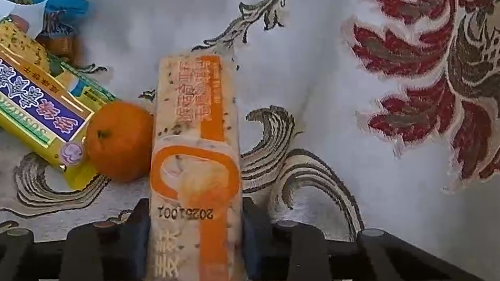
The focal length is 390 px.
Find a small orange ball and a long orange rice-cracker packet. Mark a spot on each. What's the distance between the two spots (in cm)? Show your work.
Small orange ball: at (119, 132), depth ≈ 17.4 cm
Long orange rice-cracker packet: at (195, 271), depth ≈ 11.0 cm
Offset across the image ≈ 5.2 cm
Depth offset = 17.4 - 11.0 = 6.4 cm
Total distance = sqrt(offset across the image^2 + depth offset^2) = sqrt(5.2^2 + 6.4^2) = 8.2 cm
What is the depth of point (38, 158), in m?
0.20
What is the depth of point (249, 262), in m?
0.10
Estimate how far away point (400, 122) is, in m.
0.15
